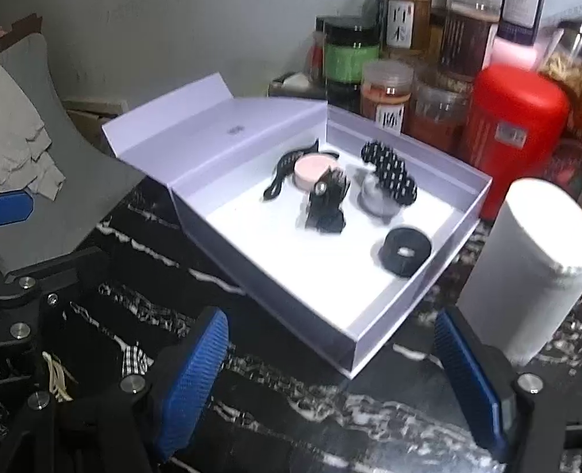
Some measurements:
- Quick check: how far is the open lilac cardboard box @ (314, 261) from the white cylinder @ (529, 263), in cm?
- 19.3 cm
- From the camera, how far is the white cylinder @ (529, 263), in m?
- 0.165 m
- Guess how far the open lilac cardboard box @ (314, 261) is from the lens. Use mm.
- 323 mm
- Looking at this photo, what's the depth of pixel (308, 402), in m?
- 0.238 m
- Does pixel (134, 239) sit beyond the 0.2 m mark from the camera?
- yes
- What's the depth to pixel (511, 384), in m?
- 0.071 m
